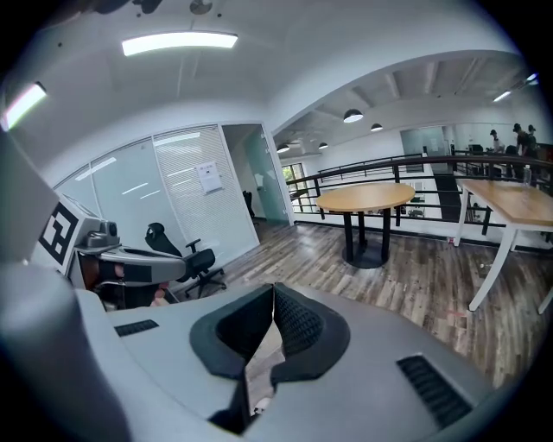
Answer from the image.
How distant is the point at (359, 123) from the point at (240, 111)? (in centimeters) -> 560.0
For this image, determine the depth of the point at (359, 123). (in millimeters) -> 4499
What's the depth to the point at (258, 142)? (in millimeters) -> 2592
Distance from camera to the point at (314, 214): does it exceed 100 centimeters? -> yes
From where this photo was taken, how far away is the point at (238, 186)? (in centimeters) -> 220.3
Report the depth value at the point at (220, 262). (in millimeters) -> 2079
